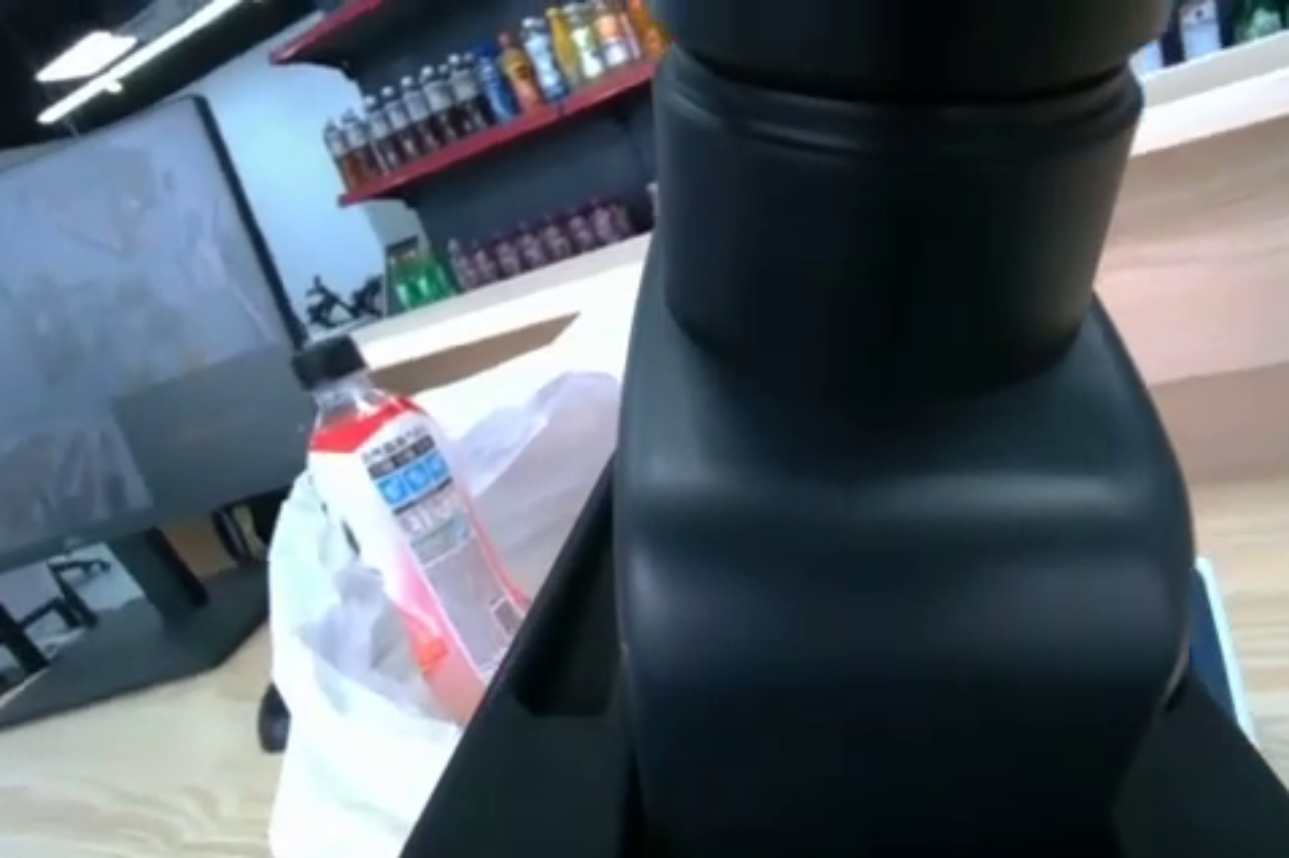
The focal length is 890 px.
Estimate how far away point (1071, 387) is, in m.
0.065
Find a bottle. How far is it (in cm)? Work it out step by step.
Position in the image: (389, 481)
Edge pixels: (358, 550), (469, 487)
Span in pixels = √((469 - 358)² + (550 - 487)²) = 128 px
True span ≈ 5.9 cm
Depth = focal length · true span / span in pixels = 890 · 5.9 / 128 = 41.0 cm
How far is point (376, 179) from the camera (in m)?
2.308
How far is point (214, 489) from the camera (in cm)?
70.5
